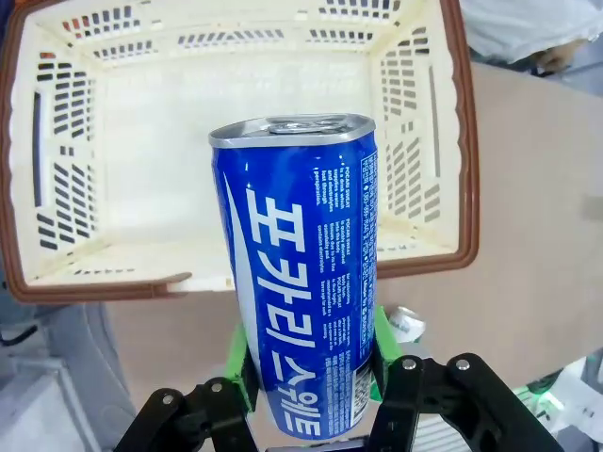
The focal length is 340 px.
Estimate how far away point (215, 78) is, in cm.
39.8
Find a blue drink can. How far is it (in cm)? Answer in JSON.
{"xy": [296, 176], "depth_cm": 8.2}
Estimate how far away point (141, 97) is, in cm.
38.6
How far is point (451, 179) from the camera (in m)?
0.266
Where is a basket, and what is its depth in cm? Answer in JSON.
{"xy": [118, 87], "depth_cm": 37.8}
